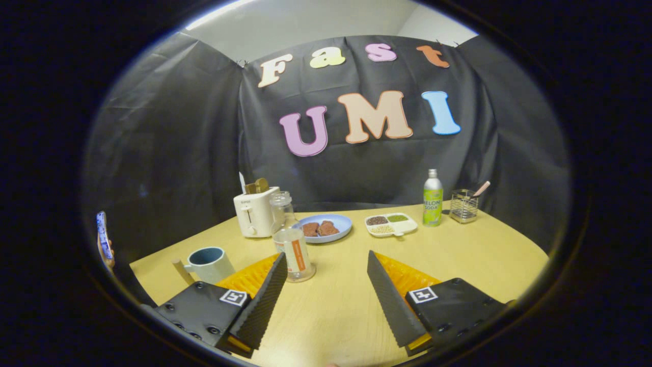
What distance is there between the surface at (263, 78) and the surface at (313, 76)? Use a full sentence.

The distance from the surface at (263, 78) to the surface at (313, 76) is 48.8cm.

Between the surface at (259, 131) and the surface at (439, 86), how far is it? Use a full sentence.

The surface at (439, 86) and the surface at (259, 131) sit about 120.9cm from each other.

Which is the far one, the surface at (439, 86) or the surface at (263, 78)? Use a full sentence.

As for the surface at (439, 86) and the surface at (263, 78), the farther away is the surface at (263, 78).

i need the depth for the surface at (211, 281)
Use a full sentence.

From the viewpoint of this photo, the surface at (211, 281) is 18.8cm away.

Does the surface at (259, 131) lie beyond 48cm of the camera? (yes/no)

yes

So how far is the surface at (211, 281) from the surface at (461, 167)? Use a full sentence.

Going straight from the surface at (211, 281) to the surface at (461, 167) covers 101.3cm.

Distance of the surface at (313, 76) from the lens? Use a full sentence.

The depth of the surface at (313, 76) is 84.5cm.

